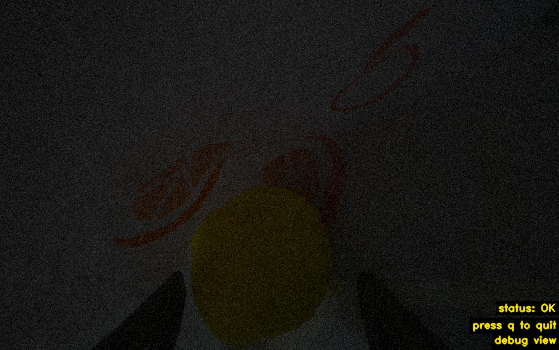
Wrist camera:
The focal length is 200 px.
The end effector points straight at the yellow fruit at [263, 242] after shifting zero centimetres to the left and two centimetres up.
